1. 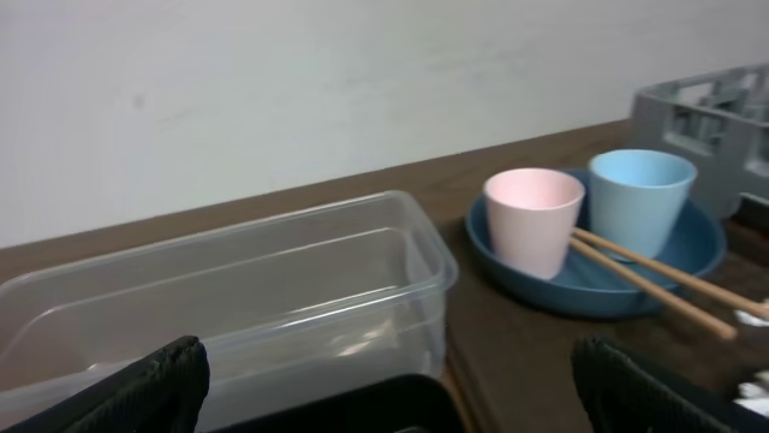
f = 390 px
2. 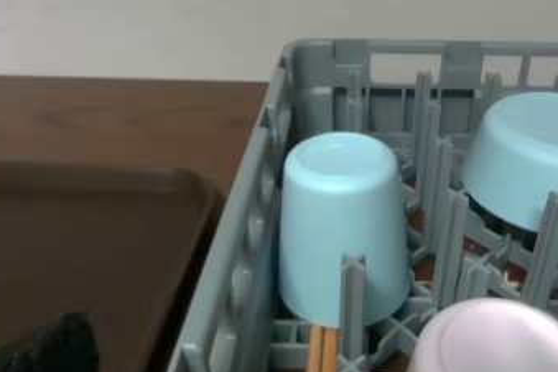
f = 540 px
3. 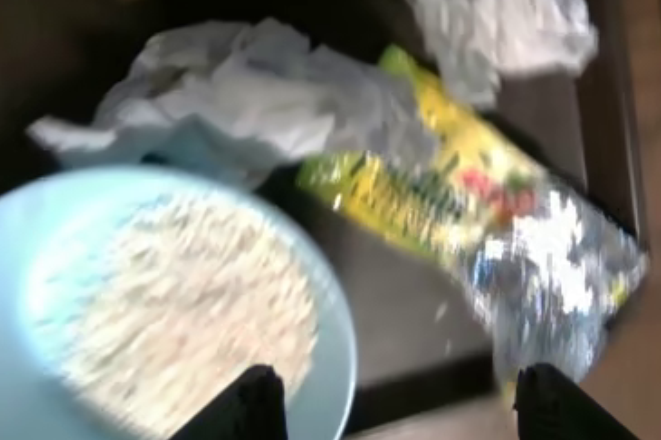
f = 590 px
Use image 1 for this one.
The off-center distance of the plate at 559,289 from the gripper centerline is 12.6 cm right.
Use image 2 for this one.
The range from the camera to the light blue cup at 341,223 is 25.3 cm.
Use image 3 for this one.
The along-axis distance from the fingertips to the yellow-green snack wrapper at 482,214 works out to 10.7 cm.
